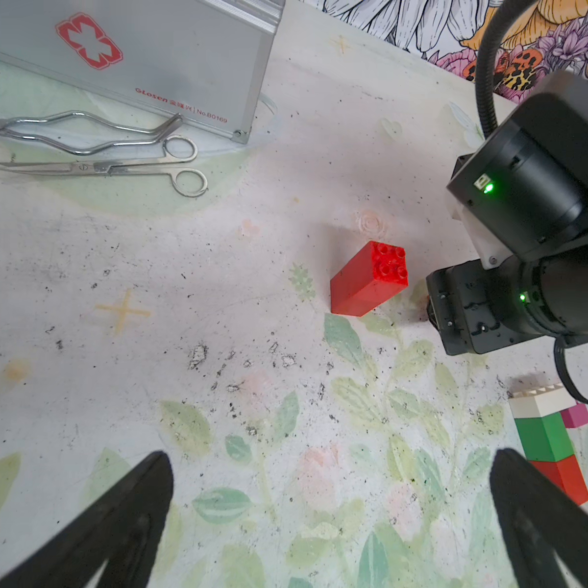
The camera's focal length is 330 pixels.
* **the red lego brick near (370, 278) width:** 4.2 cm
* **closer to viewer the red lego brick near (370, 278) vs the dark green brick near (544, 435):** the red lego brick
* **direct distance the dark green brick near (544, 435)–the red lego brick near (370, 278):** 24.5 cm
